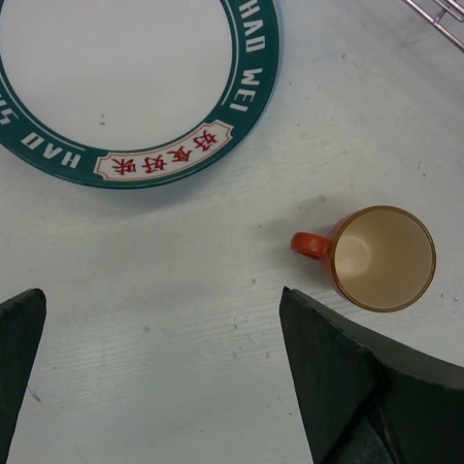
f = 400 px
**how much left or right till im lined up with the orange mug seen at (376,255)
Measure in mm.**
148 millimeters right, approximately.

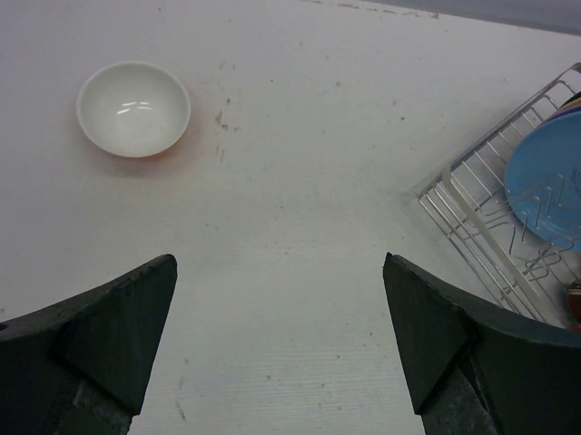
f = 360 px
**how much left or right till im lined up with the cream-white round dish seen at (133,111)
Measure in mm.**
185 millimeters left, approximately.

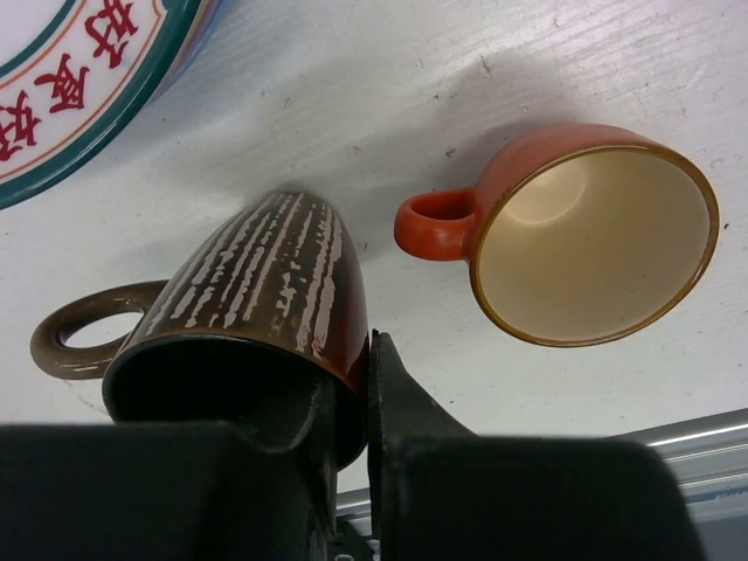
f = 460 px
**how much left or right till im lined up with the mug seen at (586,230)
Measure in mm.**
81 millimeters right, approximately.

